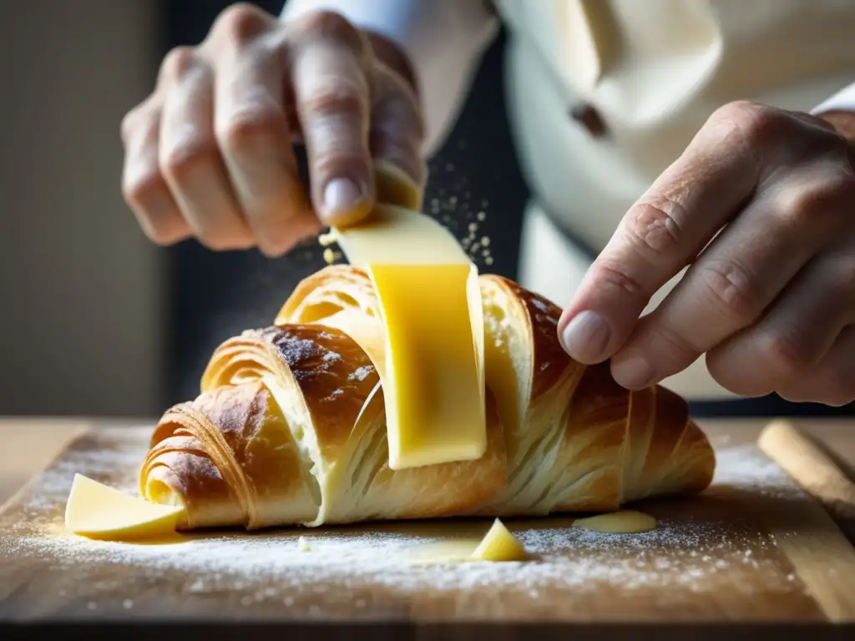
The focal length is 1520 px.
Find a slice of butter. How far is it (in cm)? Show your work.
Pixel: (425, 335)
Edges: (397, 207), (448, 461)
Size in pixels = √((448 - 397)² + (461 - 207)²) = 259 px
Physical size ≈ 7.4 cm
Depth = focal length × physical size / size in pixels = 1520 × 7.4 / 259 = 43.4 cm
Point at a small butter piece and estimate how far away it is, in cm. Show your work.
Pixel: (115, 512)
Edges: (66, 504), (176, 524)
Size in pixels = √((176 - 66)² + (524 - 504)²) = 112 px
Physical size ≈ 3.2 cm
Depth = focal length × physical size / size in pixels = 1520 × 3.2 / 112 = 43.4 cm
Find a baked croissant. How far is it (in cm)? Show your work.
Pixel: (336, 436)
Edges: (162, 423), (705, 436)
Size in pixels = √((705 - 162)² + (436 - 423)²) = 543 px
Physical size ≈ 16.2 cm
Depth = focal length × physical size / size in pixels = 1520 × 16.2 / 543 = 45.3 cm
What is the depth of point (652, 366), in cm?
42.8
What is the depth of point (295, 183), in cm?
50.3
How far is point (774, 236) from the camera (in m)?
0.409
